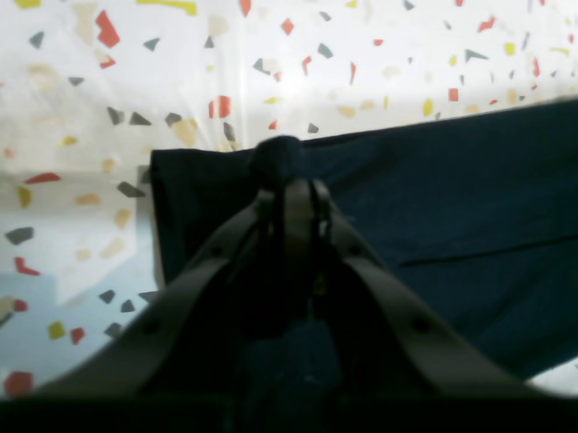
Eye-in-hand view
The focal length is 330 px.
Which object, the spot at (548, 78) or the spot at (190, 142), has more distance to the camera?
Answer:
the spot at (548, 78)
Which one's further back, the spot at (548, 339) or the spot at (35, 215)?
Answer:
the spot at (548, 339)
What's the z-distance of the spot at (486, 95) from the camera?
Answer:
24.5 centimetres
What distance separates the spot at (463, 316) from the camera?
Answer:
22.6 centimetres
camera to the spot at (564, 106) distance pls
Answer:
25.7 centimetres
